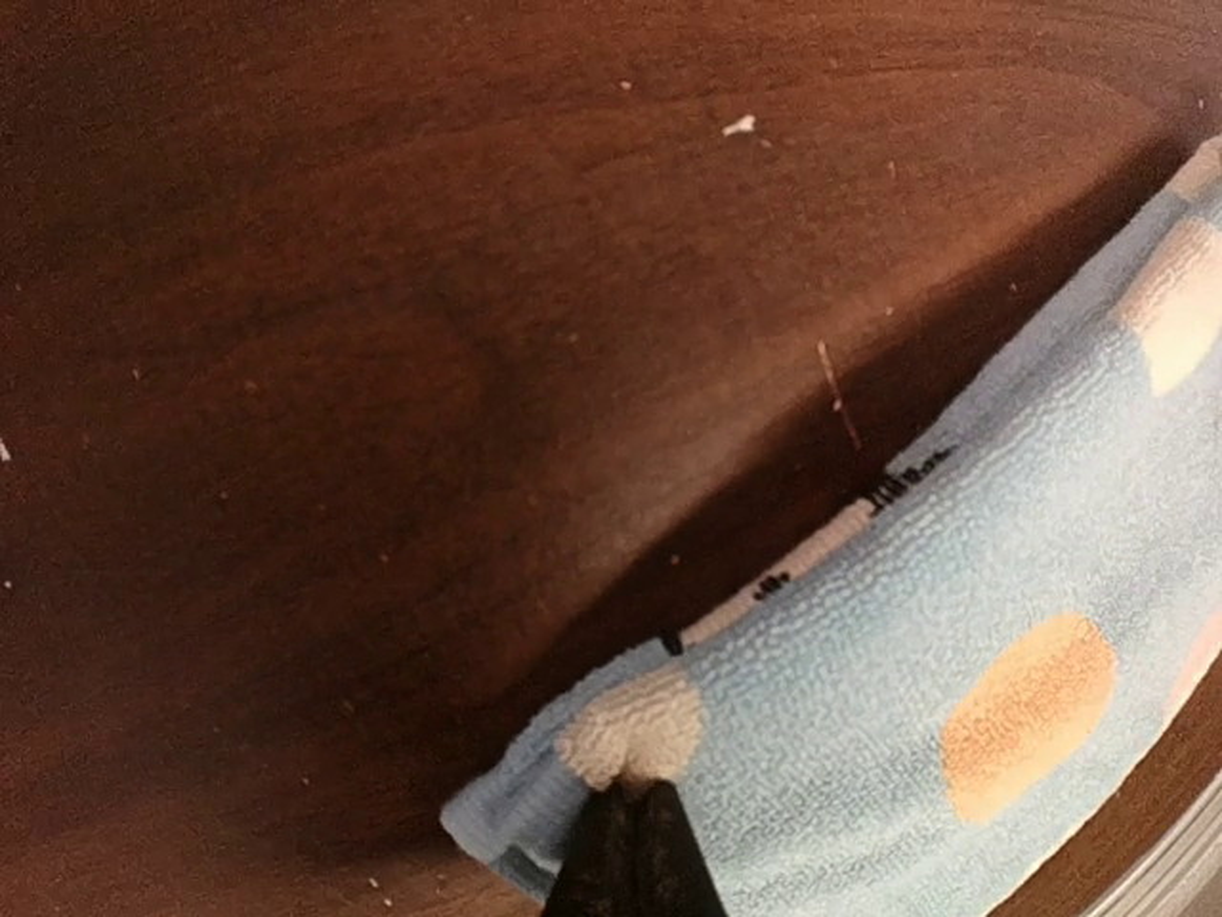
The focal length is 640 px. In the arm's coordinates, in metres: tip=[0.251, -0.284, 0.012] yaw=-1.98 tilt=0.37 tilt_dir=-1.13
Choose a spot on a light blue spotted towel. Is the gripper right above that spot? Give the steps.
Light blue spotted towel: at (898, 721)
Where the gripper would land: (623, 786)
Offset right in the image ≈ 0.044 m
Offset up in the image ≈ 0.012 m
Image right, in the arm's axes = (cos(yaw), sin(yaw)) = (cos(-1.98), sin(-1.98)) = (-0.398, -0.917)
Image up, in the arm's axes = (-sin(yaw), cos(yaw)) = (0.917, -0.398)
Move = offset right × image right + offset up × image up = 0.044 × (-0.398, -0.917) + 0.012 × (0.917, -0.398) = (-0.007, -0.045) m
Target = tip + move = (0.251, -0.284) + (-0.007, -0.045) = (0.244, -0.329) m
Distance to move = √((-0.007)² + (-0.045)²) = 0.046 m
Lined up (within 0.02 m)? 0.046 ≥ 0.02, so no
